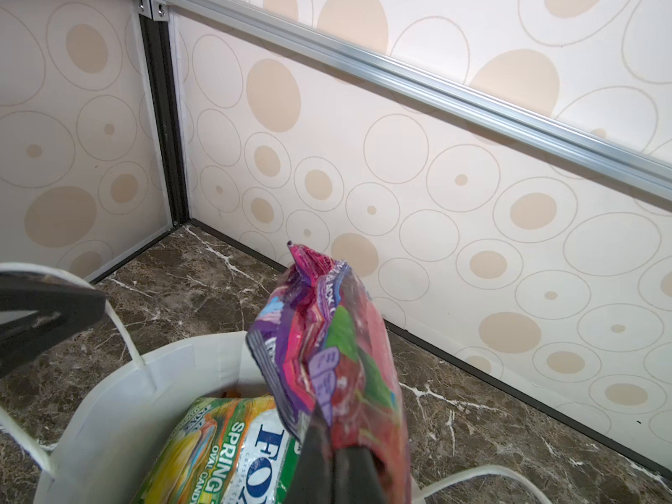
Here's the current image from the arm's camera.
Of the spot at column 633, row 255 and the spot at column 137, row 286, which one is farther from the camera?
the spot at column 137, row 286
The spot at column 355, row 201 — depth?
52.6 centimetres
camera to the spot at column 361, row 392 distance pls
7.7 centimetres
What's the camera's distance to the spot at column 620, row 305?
44.7 centimetres
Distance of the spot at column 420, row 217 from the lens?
49.6 centimetres
